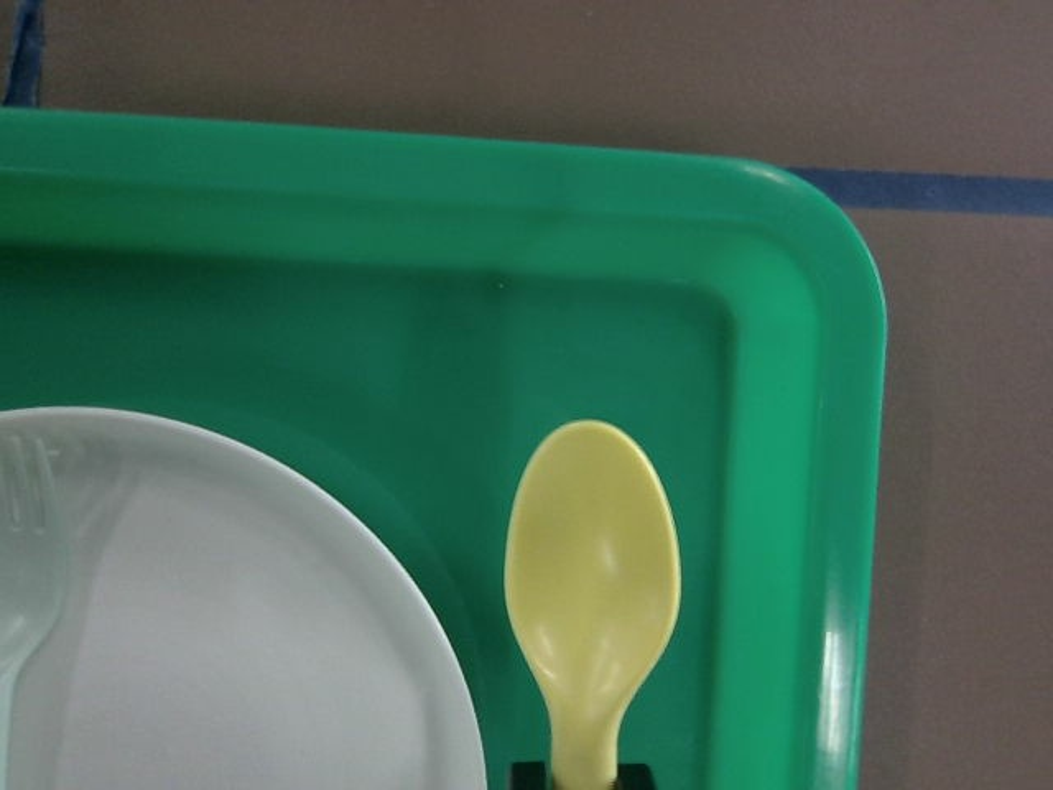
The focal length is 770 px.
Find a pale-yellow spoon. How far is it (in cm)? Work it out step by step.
Location: (593, 560)
Opposite edges: (505, 604), (680, 604)
Size in pixels = 680 − 505 = 175 px
True size ≈ 3.4 cm
Depth = focal length × true size ÷ size in pixels = 770 × 3.4 ÷ 175 = 15.0 cm
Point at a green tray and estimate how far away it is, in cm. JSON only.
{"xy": [790, 412], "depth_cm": 18.3}
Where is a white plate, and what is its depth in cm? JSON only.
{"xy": [232, 626], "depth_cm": 18.9}
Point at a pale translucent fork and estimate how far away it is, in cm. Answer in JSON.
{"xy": [25, 543], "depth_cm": 18.2}
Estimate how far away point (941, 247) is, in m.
0.20
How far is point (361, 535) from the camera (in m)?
0.18
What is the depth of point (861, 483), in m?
0.17
